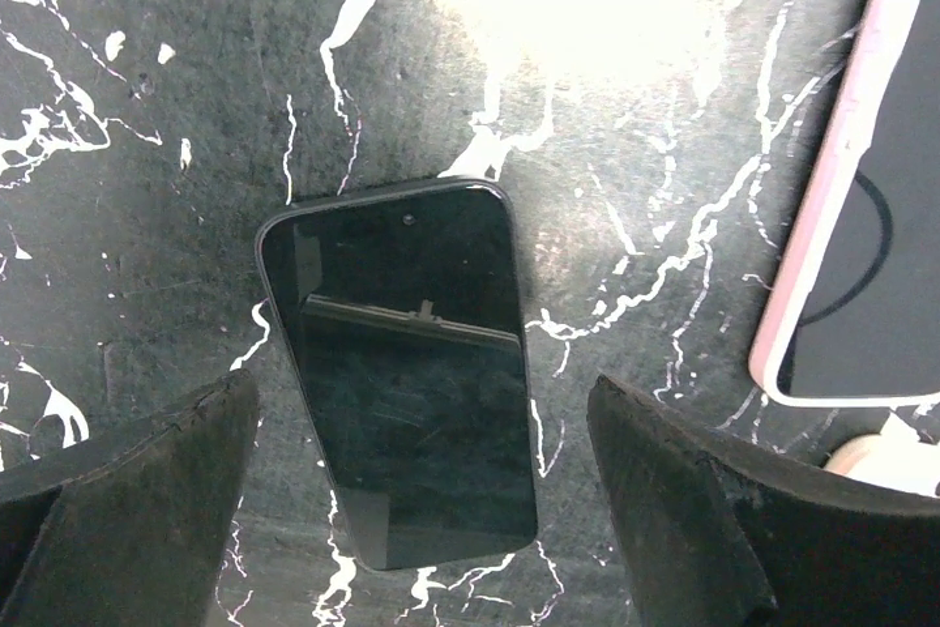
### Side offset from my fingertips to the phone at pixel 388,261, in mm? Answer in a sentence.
The off-center distance of the phone at pixel 388,261 from the gripper centerline is 9 millimetres left.

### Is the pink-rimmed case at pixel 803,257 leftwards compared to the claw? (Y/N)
N

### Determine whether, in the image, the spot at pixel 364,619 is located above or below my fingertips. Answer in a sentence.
The spot at pixel 364,619 appears below the fingertips in the image.

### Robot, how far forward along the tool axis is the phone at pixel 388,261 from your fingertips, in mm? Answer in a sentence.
Measured along the approach axis, the fingertips are short of the phone at pixel 388,261 by 31 millimetres.

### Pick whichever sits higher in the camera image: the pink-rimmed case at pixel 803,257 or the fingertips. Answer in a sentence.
The pink-rimmed case at pixel 803,257 is higher in the camera image.

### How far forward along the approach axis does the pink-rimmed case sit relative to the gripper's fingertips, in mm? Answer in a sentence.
The fingertips would come level with the pink-rimmed case after a forward move of 36 millimetres.

